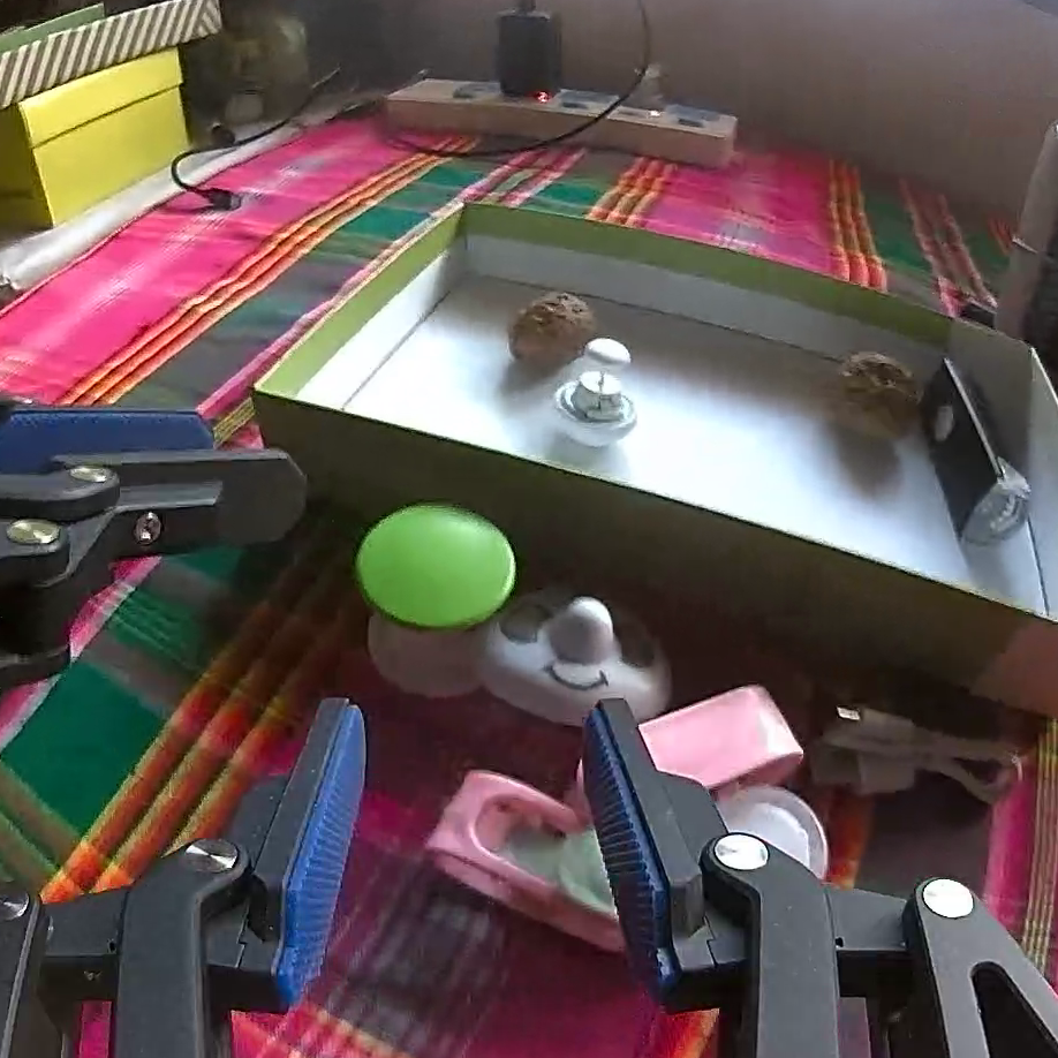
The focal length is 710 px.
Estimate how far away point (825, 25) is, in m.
0.40
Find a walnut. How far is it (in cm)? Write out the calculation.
Pixel: (551, 332)
Opposite edges: (527, 307), (576, 356)
Size in pixels = √((576 − 527)² + (356 − 307)²) = 69 px
Actual size ≈ 2.3 cm
Depth = focal length × actual size ÷ size in pixels = 710 × 2.3 ÷ 69 = 23.7 cm
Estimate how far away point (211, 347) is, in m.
0.27
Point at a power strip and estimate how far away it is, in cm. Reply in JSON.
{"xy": [686, 135], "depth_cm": 39.7}
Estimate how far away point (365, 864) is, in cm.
13.4
